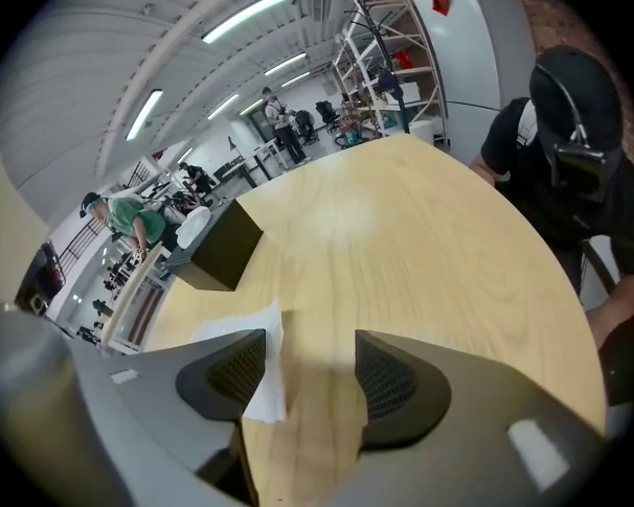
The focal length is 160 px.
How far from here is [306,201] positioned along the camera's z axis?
10.25 inches

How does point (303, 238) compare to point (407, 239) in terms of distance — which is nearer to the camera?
point (407, 239)

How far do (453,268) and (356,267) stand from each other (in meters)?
0.08

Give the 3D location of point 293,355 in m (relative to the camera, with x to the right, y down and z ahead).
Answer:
(-0.018, 0.081, 0.112)

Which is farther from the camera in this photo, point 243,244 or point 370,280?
point 243,244

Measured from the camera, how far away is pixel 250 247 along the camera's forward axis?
0.22 m

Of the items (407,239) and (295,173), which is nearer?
(407,239)

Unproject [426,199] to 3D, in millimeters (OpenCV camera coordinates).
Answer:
(128, -63, 160)

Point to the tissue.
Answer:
[273, 369]

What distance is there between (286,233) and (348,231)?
0.09m

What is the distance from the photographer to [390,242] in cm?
14.5

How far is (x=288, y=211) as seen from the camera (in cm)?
26.2

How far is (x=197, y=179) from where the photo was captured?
3.53 metres

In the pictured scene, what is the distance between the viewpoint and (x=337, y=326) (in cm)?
11.5

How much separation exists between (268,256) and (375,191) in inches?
6.69

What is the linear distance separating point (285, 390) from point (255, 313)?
80 mm

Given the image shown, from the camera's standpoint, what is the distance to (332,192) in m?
0.24

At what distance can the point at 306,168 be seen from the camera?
14.93 inches

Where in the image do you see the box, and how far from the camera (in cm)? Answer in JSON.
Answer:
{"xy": [213, 247], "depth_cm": 16.5}
